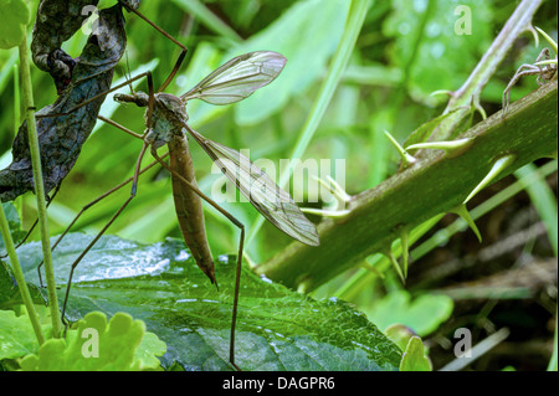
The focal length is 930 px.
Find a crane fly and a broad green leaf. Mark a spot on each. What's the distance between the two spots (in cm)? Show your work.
Crane fly: at (222, 155), depth ≈ 12.8 cm
Broad green leaf: at (210, 308), depth ≈ 12.2 cm
Offset in the image plane ≈ 2.0 cm
Depth offset = 12.8 − 12.2 = 0.6 cm
Straight-line distance = √(offset in the image plane² + depth offset²) = √(2.0² + 0.6²) = 2.1 cm
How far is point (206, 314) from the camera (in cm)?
12.0
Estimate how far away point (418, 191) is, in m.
0.138
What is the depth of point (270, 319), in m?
0.121
